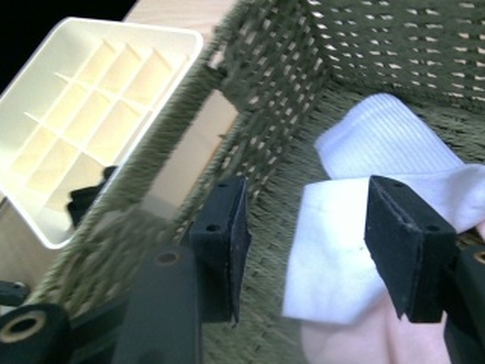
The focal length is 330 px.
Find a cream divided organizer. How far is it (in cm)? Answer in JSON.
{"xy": [67, 120], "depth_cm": 37.4}
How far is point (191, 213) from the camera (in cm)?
20.6
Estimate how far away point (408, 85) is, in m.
0.237
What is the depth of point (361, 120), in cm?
22.0
